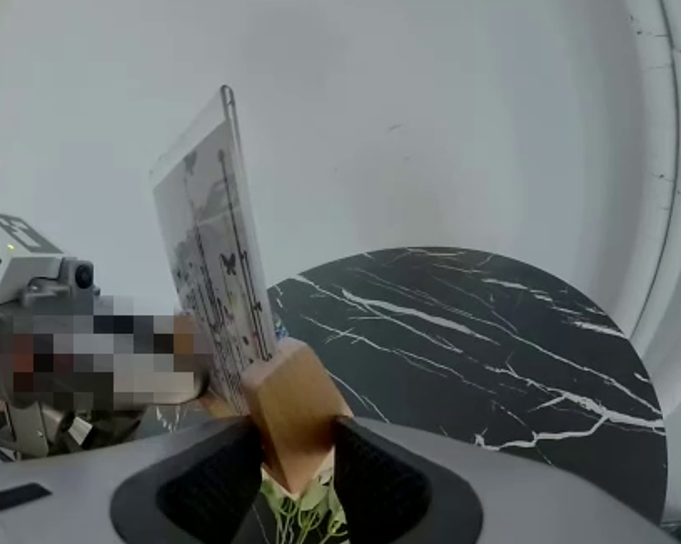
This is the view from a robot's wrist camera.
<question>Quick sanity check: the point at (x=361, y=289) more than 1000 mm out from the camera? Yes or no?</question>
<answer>no</answer>
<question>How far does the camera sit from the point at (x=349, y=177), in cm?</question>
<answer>The depth of the point at (x=349, y=177) is 60 cm.</answer>
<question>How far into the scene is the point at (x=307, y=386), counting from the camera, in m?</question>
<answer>From where the picture was taken, the point at (x=307, y=386) is about 0.09 m away.</answer>
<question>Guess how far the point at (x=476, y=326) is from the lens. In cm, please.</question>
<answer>Looking through the camera, the point at (x=476, y=326) is about 36 cm away.</answer>
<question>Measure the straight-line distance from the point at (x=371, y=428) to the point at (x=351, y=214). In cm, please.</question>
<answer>Taking depth into account, the point at (x=371, y=428) and the point at (x=351, y=214) are 59 cm apart.</answer>
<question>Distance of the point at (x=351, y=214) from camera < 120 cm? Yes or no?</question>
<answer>yes</answer>
